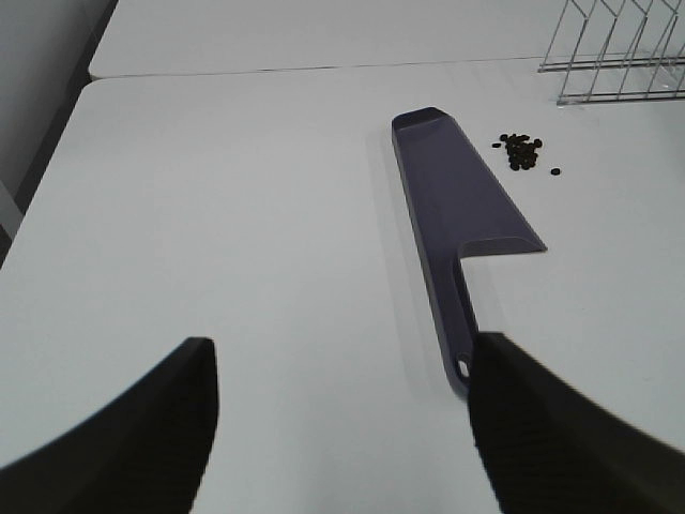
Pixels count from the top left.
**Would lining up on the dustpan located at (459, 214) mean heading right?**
Yes.

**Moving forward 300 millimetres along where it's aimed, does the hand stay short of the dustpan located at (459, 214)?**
Yes.

